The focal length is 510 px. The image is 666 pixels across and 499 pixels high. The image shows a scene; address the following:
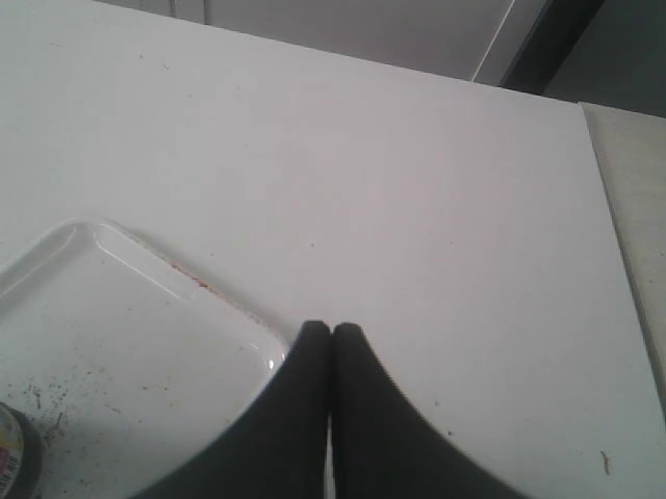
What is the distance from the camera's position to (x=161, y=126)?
438 mm

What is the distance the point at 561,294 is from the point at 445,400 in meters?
0.136

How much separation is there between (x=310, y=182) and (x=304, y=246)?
65 millimetres

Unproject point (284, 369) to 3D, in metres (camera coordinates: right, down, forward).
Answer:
(-0.009, 0.026, 0.093)

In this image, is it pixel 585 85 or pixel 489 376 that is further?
pixel 585 85

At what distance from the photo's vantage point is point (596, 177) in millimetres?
485

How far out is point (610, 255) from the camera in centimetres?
43.2

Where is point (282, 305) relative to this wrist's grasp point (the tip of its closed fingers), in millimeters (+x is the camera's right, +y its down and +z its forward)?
(-34, 23, 240)

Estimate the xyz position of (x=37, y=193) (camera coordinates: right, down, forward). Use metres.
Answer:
(-0.216, -0.025, 0.381)

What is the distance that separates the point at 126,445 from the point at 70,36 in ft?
1.240

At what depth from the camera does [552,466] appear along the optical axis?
0.326m

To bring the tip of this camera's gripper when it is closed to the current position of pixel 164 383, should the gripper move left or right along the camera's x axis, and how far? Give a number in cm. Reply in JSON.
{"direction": "left", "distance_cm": 10.2}

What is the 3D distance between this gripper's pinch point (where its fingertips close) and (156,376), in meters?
0.233

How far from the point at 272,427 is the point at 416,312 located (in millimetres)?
309

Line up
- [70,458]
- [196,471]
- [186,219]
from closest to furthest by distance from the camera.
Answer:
[196,471] → [70,458] → [186,219]

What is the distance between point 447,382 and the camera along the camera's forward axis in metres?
0.347

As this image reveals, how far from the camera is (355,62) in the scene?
20.78 inches

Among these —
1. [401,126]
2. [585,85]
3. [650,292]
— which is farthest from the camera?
[585,85]

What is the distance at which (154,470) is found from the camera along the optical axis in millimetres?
289

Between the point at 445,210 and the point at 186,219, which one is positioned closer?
the point at 186,219

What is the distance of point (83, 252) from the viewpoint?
0.359 m

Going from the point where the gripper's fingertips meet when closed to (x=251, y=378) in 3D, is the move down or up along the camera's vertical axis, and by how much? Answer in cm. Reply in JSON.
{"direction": "down", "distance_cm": 6.4}

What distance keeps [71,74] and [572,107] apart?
0.488 m

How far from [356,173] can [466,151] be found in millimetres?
113

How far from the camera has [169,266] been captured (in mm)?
354

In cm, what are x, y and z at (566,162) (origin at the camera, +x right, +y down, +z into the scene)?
(22.3, -6.1, 49.0)

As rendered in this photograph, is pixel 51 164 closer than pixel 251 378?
No
